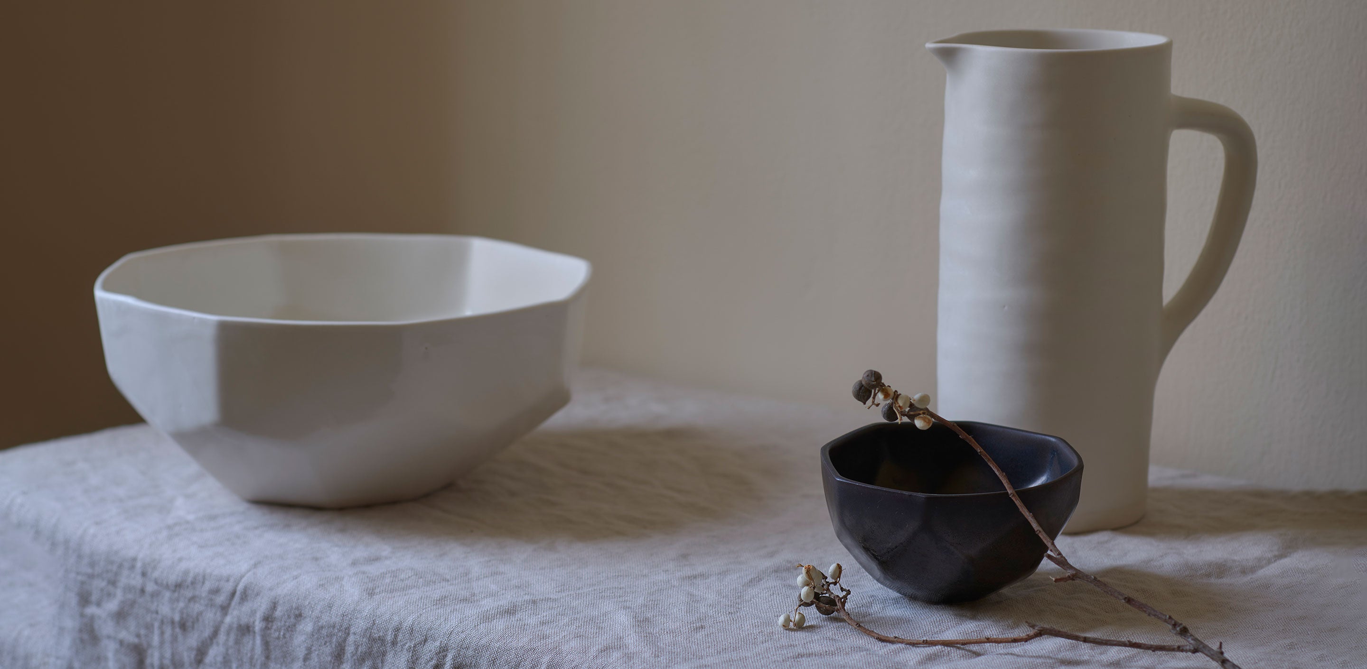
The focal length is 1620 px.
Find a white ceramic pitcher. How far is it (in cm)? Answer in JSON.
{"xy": [1071, 243], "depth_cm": 81.3}
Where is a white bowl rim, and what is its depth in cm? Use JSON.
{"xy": [324, 322], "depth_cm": 83.4}
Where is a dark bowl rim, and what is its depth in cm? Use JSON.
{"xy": [1002, 492], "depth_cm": 72.1}
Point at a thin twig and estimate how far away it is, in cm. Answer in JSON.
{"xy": [1010, 638], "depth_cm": 72.8}
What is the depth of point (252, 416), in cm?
84.8
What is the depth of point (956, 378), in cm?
85.7
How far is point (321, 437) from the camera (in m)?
0.85
